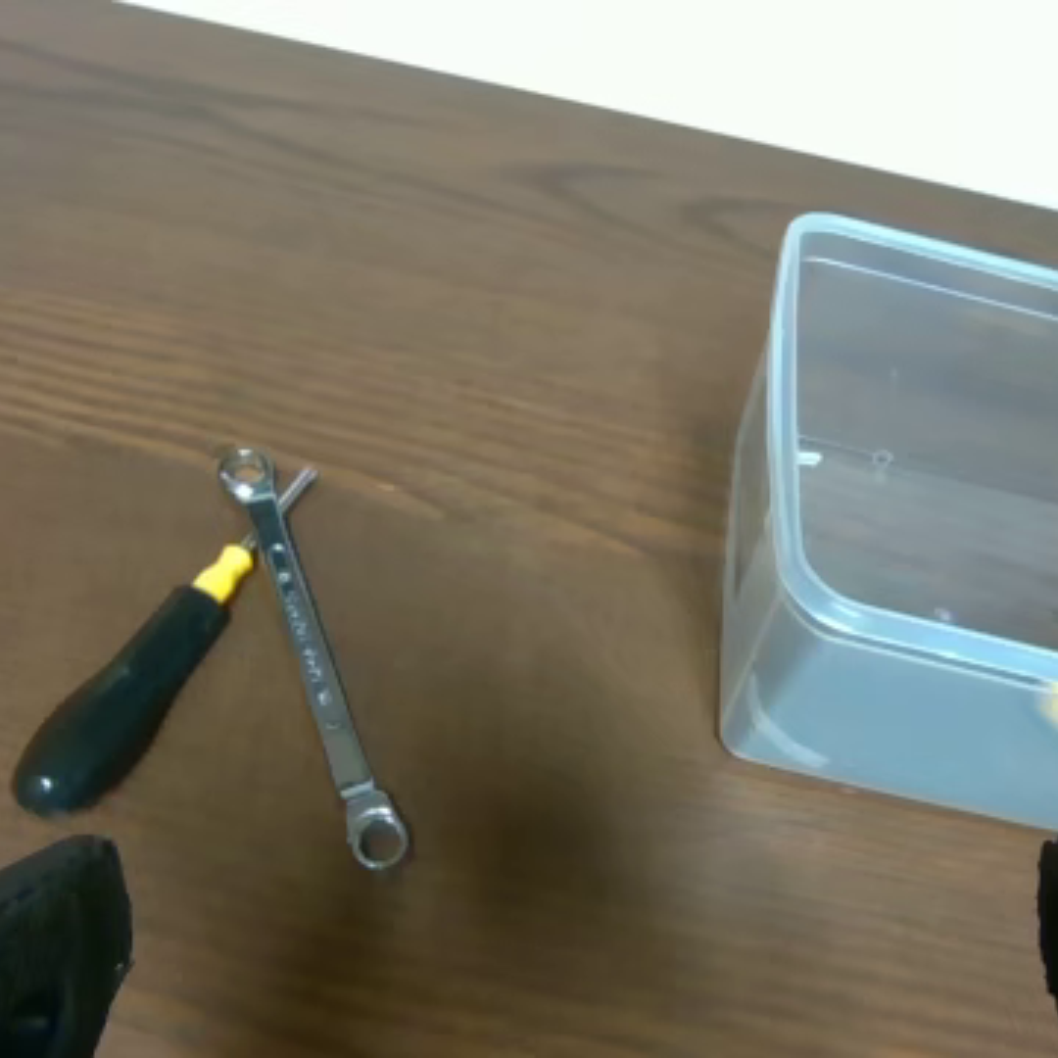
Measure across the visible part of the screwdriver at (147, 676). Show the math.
True size: about 10.2 cm
Edges: (31, 810), (253, 556)
Size in the image = sqrt((253 - 31)^2 + (810 - 556)^2) = 337 px
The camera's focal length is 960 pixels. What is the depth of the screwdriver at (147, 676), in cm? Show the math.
Distance = focal length * true size / size in the image = 960 * 10.2 / 337 = 29.1 cm
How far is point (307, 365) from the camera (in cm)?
40.9
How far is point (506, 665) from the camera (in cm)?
32.4
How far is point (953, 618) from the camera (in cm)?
36.4
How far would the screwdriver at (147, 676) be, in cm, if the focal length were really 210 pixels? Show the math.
Distance = focal length * true size / size in the image = 210 * 10.2 / 337 = 6.4 cm
